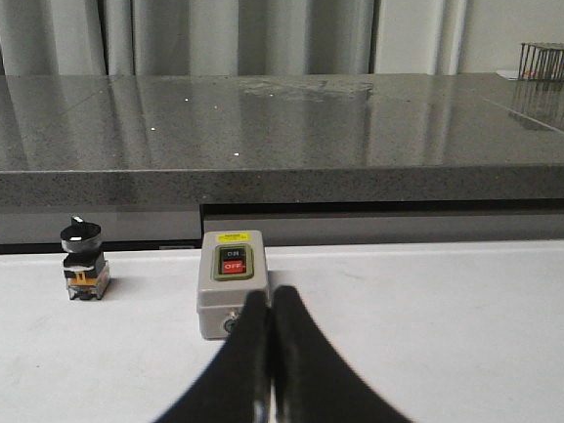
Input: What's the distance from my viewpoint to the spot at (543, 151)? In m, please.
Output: ~0.570 m
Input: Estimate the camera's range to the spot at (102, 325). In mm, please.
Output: ~413 mm
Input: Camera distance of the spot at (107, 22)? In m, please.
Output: ~1.009 m
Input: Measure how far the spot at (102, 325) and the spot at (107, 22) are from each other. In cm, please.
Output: ~80.8 cm
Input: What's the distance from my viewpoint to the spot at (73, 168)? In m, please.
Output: ~0.493 m
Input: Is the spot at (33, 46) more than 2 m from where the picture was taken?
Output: no
